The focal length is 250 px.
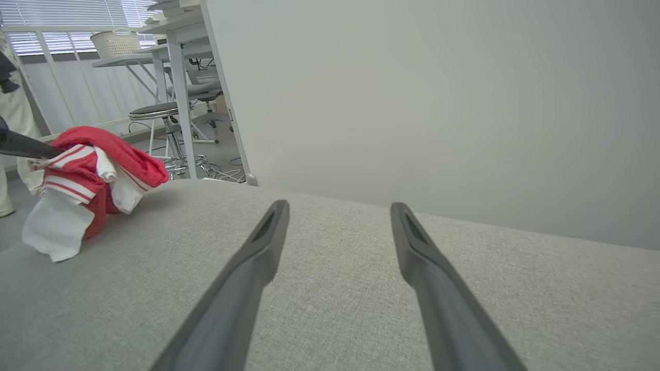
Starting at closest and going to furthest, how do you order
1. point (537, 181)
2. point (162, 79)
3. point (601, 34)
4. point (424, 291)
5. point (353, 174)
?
point (424, 291)
point (601, 34)
point (537, 181)
point (353, 174)
point (162, 79)

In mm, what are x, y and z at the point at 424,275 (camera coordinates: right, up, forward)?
(28, -27, 74)

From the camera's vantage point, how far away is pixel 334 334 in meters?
0.186

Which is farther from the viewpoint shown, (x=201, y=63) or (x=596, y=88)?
(x=201, y=63)

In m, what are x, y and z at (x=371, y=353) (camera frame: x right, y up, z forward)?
(0.029, -0.115, 0.172)

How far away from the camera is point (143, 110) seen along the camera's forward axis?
1260 millimetres

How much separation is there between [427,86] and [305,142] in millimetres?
325

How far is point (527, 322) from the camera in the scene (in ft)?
0.597

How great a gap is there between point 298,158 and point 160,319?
20.69 inches

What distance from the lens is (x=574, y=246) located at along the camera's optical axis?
0.847 ft

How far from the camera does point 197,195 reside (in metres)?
0.455

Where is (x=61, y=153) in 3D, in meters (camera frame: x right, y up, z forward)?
(-0.346, 0.043, 0.308)

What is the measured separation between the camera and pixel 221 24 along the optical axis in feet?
2.073

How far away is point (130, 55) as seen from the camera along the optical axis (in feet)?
5.135

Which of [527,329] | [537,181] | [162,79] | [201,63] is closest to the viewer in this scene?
[527,329]

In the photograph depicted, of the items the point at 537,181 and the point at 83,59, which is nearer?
the point at 537,181

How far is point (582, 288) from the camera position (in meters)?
0.206

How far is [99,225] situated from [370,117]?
499mm

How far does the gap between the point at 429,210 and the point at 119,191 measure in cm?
56.3

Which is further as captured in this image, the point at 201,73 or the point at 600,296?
the point at 201,73

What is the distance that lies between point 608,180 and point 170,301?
608 mm

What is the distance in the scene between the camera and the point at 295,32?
0.537m

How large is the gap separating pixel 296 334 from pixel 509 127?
1.463 ft
